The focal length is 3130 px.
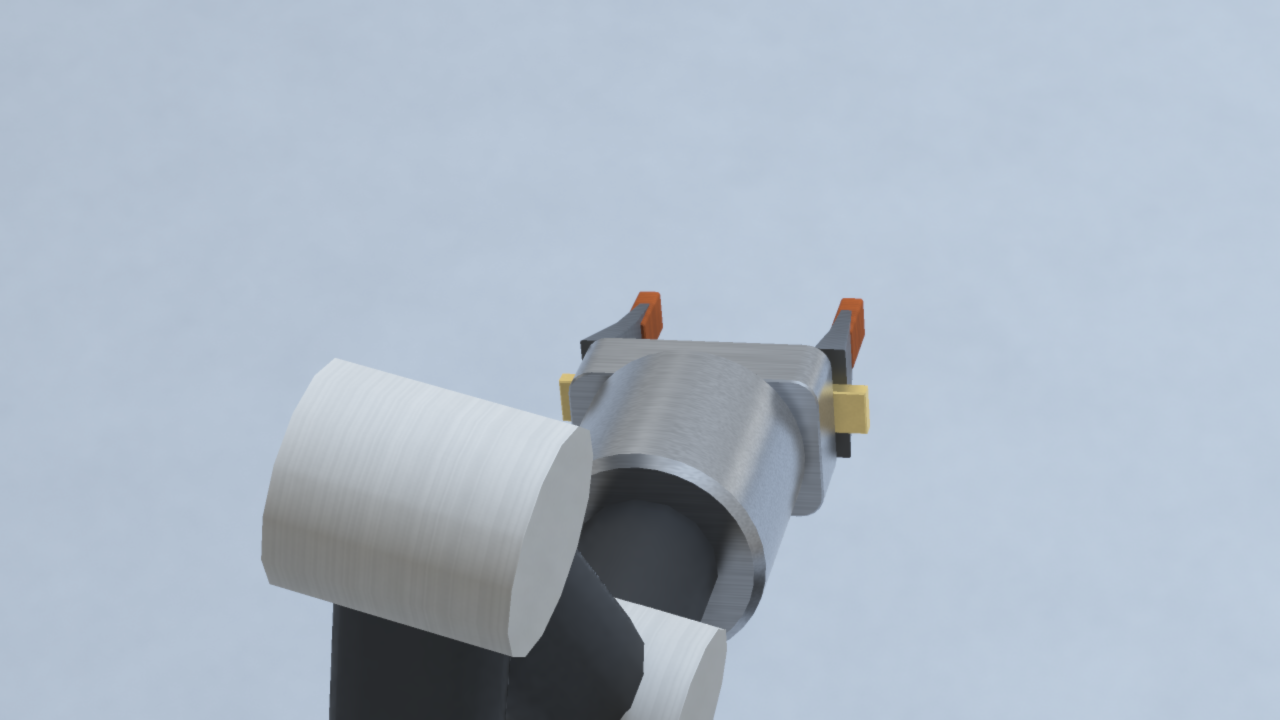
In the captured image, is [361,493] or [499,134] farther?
[499,134]

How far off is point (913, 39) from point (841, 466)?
31.7 centimetres

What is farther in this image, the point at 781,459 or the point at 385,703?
the point at 781,459

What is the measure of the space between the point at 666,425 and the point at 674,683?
4.44 inches

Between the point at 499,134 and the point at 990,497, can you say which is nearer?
the point at 990,497

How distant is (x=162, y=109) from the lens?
5.461ft

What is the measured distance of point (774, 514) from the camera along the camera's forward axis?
934 mm

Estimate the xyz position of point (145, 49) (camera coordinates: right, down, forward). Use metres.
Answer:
(-0.268, -0.168, 1.697)

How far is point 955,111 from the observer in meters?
1.68

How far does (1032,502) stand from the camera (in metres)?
1.49

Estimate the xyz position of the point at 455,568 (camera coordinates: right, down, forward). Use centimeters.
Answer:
(-4.2, 4.7, 70.7)

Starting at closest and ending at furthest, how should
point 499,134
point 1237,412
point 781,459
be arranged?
point 781,459 → point 1237,412 → point 499,134

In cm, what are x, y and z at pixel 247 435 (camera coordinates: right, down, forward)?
(-18.9, 3.6, 150.8)

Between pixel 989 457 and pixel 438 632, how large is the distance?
0.81 metres

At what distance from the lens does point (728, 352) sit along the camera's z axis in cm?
98.8

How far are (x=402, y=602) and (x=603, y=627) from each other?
96 mm

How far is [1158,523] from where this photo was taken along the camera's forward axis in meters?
1.48

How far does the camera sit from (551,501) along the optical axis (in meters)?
0.72

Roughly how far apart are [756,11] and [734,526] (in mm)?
853

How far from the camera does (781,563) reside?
1462 mm

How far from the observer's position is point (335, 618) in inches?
29.58

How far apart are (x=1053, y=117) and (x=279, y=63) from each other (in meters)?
0.42

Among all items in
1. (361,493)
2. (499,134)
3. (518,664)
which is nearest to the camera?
(361,493)
